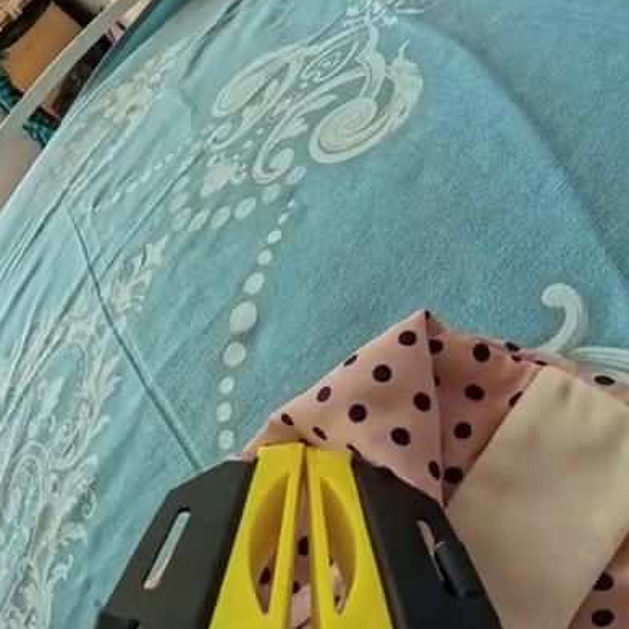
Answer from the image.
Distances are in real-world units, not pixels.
[INFO] d(point 578,340, point 168,364): 0.254 metres
[INFO] point 434,233 distance from lens: 0.248 metres
[INFO] measured depth of point 327,341: 0.249 metres
[INFO] point 576,194 z distance from camera: 0.214 metres
[INFO] point 168,364 camera range: 0.312 metres
[INFO] distant one of point 120,445, point 578,340: Point 120,445
